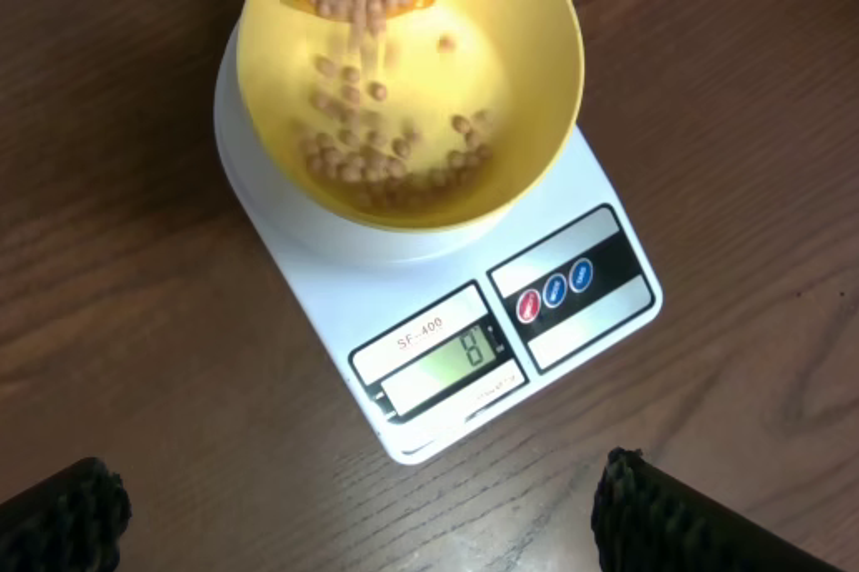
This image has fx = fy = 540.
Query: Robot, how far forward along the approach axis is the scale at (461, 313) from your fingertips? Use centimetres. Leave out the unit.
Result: 14.7
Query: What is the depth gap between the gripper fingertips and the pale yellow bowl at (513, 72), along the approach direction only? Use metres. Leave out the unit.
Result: 0.160
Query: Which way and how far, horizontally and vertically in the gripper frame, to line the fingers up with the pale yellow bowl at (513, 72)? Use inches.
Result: right 2.3 / up 2.4
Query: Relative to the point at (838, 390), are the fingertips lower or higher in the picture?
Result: lower
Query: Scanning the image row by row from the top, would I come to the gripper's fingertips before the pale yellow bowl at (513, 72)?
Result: no
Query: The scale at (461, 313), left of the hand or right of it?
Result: right
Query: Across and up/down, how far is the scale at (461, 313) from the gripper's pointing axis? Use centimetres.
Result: right 4.4 / down 4.0
